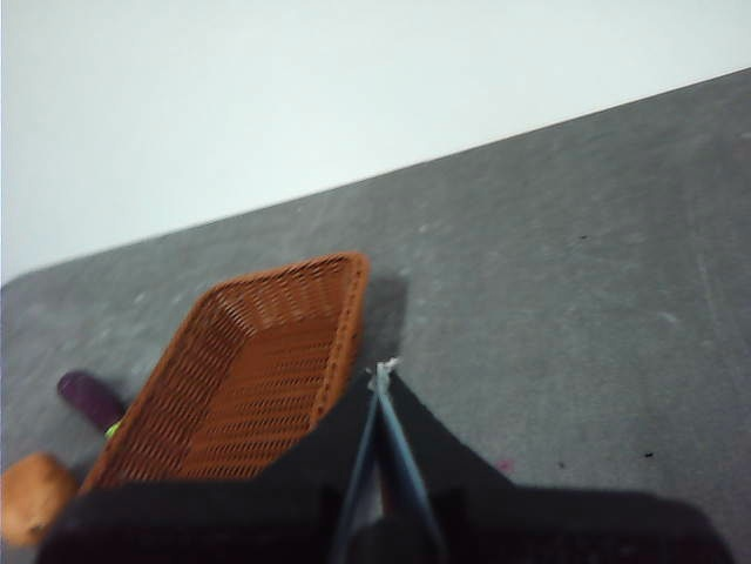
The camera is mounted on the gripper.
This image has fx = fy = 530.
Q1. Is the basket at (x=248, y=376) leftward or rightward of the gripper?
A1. Left

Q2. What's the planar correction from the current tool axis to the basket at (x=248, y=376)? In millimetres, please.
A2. Left: 129 mm / down: 195 mm

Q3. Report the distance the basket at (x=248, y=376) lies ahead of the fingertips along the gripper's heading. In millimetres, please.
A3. 321 mm

